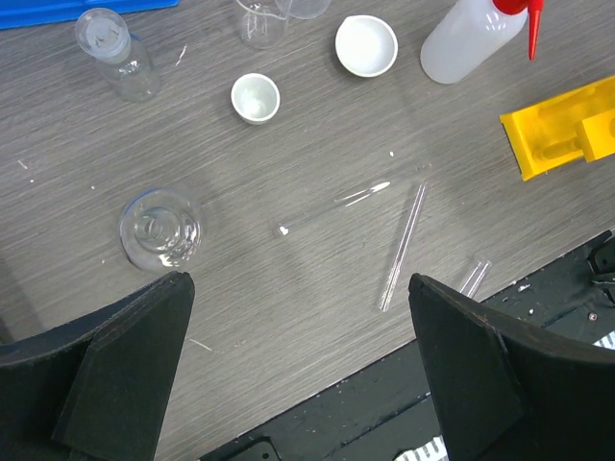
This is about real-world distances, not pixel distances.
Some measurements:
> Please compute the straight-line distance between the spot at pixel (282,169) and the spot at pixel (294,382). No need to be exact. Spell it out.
Twenty-two centimetres.
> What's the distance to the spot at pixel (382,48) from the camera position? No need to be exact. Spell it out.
Thirty-nine centimetres.
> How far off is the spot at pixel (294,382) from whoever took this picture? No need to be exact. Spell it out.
Thirty-nine centimetres.
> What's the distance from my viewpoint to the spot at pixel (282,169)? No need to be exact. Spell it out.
Thirty-nine centimetres.
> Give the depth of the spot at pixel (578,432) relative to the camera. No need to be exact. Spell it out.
Six centimetres.
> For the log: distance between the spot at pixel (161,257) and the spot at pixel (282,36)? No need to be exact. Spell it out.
Twenty-six centimetres.
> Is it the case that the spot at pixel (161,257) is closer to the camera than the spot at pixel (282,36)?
Yes.
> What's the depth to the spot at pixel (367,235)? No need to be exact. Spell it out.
Forty centimetres.
